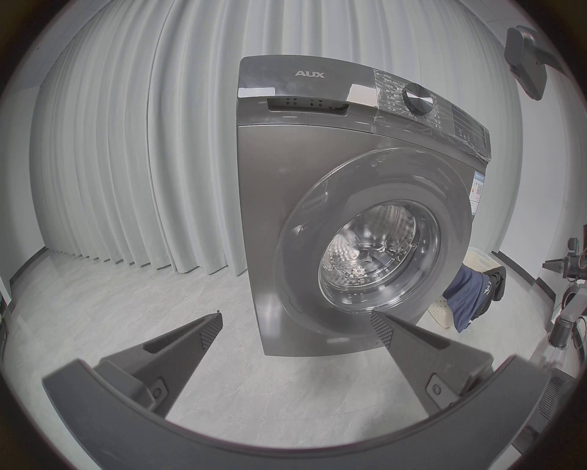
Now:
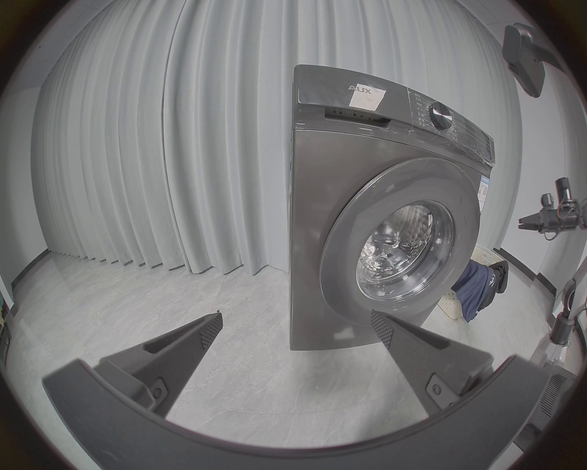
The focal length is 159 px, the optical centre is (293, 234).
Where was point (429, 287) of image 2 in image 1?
[410, 299]
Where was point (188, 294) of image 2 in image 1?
[172, 293]
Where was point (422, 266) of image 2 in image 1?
[403, 275]
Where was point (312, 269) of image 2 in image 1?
[272, 274]
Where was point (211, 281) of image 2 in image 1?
[196, 281]
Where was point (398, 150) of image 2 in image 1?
[362, 140]
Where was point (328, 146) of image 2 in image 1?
[276, 139]
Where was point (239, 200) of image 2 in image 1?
[220, 200]
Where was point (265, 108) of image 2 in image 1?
hidden
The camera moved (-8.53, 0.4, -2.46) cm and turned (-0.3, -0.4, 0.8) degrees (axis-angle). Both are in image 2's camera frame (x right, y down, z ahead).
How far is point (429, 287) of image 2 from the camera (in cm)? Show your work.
Match in image 1: (410, 299)
Lens distortion: too large to triangulate
Depth ≈ 37.7 cm
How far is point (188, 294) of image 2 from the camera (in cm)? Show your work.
Match in image 1: (172, 293)
Lens distortion: too large to triangulate
Depth ≈ 78.6 cm
